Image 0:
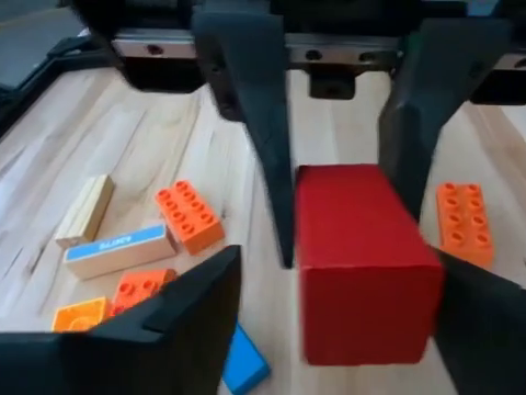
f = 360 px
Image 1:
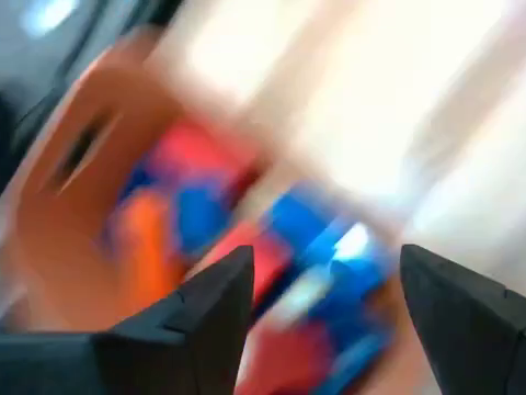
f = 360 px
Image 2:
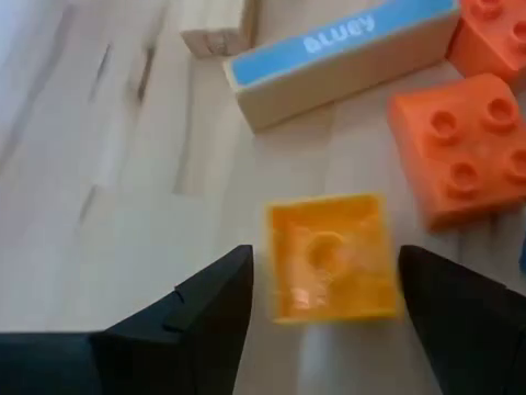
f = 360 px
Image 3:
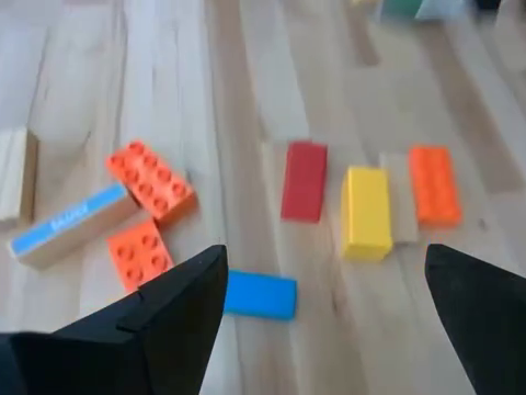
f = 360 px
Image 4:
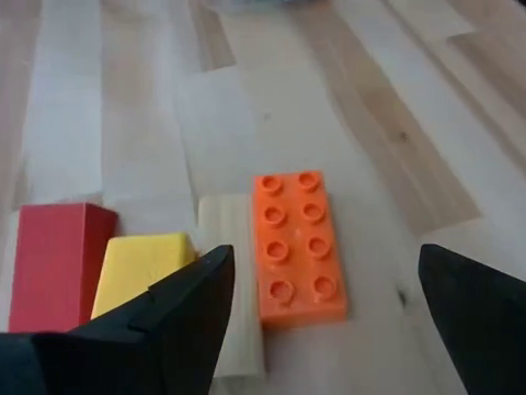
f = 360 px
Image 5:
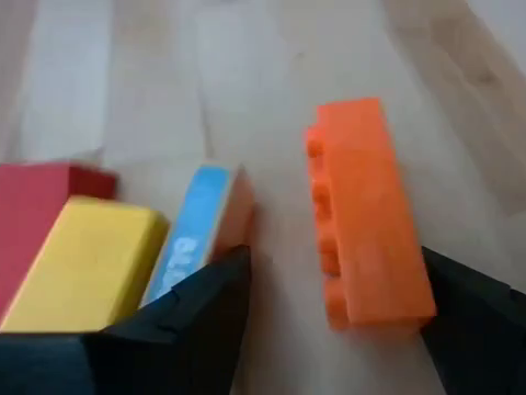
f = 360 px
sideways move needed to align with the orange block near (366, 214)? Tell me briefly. 0.9 cm to the right or so.
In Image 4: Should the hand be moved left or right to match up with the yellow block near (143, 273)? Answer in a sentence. I'm going with left.
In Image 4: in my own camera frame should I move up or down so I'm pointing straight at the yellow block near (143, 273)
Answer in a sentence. Shift down.
